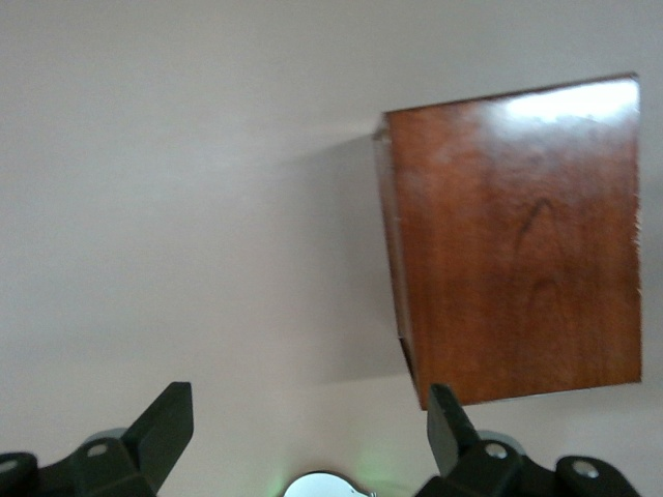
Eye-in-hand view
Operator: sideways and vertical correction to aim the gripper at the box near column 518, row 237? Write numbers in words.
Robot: right: two hundred nine millimetres and up: fifty-five millimetres
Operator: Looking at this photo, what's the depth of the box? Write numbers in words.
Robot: four hundred thirty-four millimetres
